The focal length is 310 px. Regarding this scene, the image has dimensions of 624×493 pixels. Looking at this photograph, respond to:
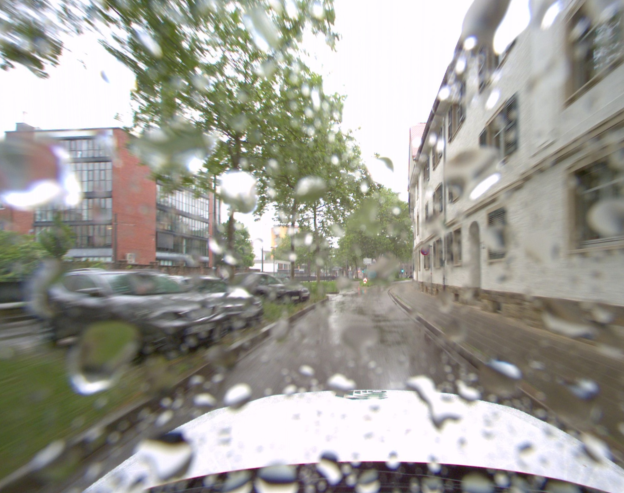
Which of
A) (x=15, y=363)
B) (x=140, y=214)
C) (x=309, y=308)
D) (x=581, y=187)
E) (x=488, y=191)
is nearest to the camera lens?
(x=15, y=363)

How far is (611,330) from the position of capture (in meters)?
4.32

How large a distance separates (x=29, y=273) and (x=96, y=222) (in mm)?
16193

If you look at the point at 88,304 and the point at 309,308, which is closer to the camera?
the point at 88,304

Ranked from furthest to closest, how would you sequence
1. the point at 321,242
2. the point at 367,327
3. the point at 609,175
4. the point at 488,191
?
the point at 321,242 → the point at 488,191 → the point at 367,327 → the point at 609,175

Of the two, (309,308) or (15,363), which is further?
(309,308)

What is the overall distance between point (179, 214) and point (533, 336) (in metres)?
49.7

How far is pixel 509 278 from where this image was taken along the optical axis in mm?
8272

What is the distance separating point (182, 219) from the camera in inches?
1964

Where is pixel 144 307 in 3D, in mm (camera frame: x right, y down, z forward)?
(-2641, 997, 5427)

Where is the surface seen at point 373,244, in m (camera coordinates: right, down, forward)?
(11.38, -0.30, 55.11)

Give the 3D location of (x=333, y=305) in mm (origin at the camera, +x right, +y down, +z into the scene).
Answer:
(1088, 2717, 14333)

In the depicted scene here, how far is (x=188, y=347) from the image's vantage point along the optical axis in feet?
18.4

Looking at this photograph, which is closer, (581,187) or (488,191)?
(581,187)

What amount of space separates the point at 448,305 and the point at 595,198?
6.69m

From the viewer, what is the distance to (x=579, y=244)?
546cm

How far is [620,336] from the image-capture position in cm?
418

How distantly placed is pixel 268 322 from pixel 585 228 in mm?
7455

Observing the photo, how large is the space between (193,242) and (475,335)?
56245 millimetres

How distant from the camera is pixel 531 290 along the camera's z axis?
22.4 ft

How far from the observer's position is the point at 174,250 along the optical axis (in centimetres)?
4737

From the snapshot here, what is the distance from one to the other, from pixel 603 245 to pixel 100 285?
8.75 meters

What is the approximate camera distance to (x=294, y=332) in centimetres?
756
